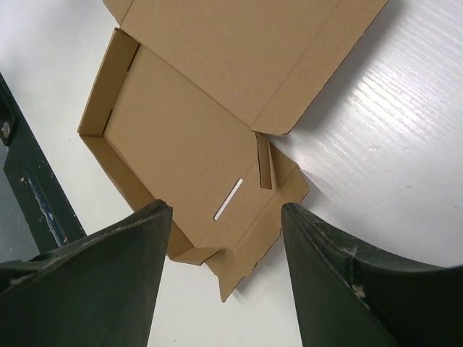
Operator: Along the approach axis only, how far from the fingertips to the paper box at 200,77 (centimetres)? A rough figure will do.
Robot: 13
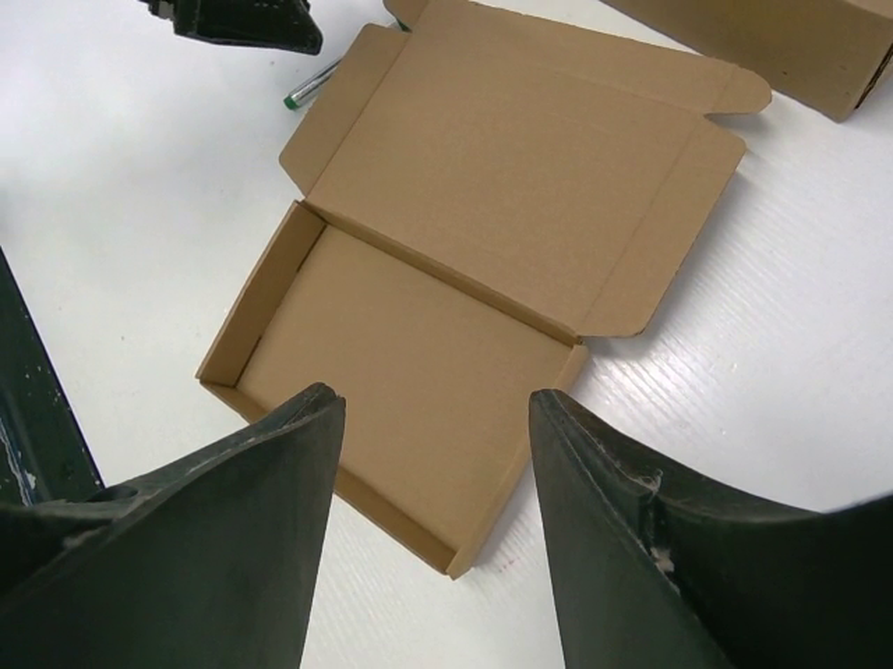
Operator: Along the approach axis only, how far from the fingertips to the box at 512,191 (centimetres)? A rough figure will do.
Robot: 17
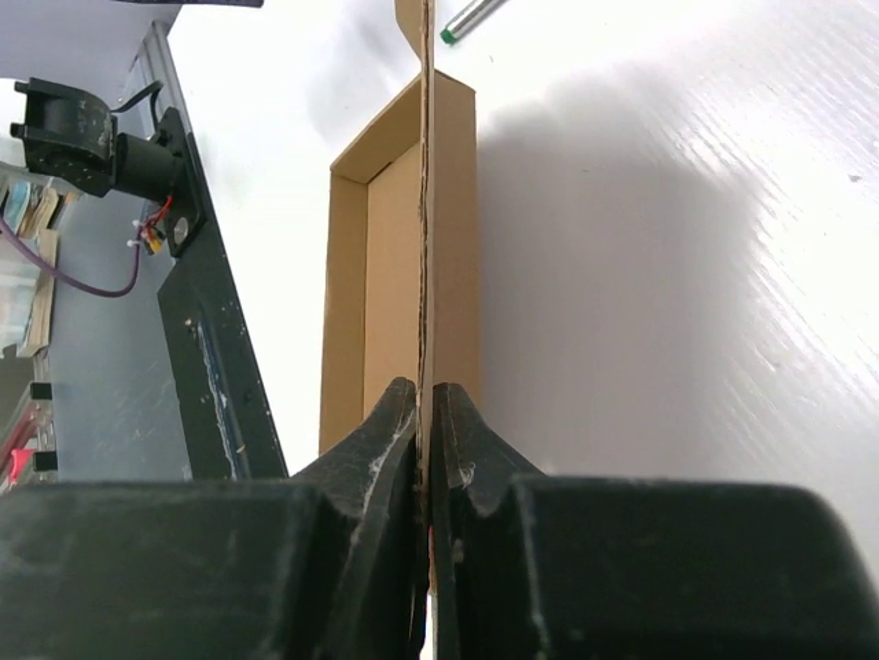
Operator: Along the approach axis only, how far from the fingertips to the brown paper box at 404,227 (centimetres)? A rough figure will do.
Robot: 18
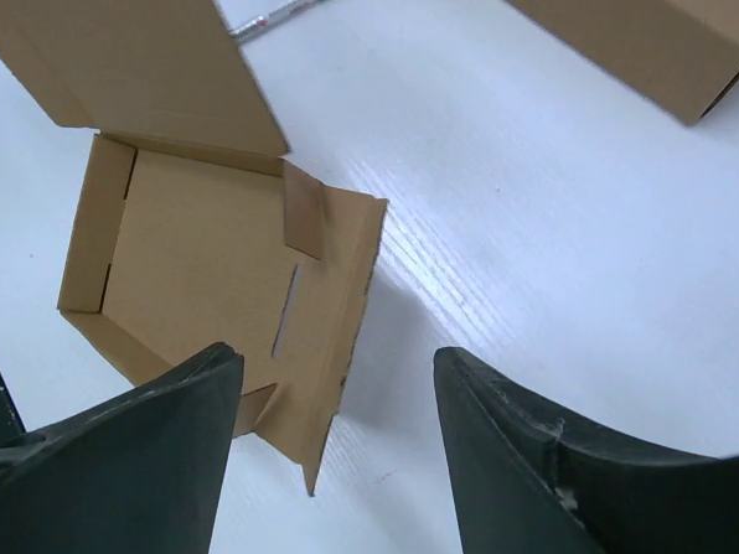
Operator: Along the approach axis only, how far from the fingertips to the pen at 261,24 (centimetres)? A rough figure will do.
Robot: 33
